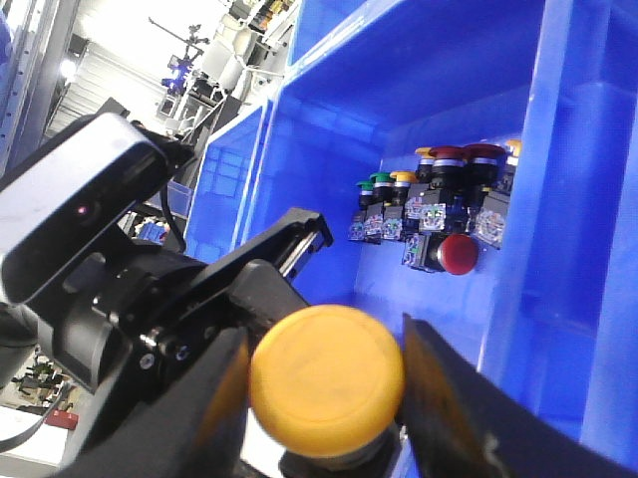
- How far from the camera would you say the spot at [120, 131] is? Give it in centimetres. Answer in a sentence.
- The spot at [120, 131] sits about 17.7cm away.
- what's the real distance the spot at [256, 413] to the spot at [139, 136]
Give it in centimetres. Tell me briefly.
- 11.5cm
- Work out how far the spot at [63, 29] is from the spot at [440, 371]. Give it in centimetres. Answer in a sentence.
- I'd say 106.9cm.
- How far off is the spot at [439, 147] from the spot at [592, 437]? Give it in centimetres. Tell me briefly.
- About 32.0cm, straight-line.
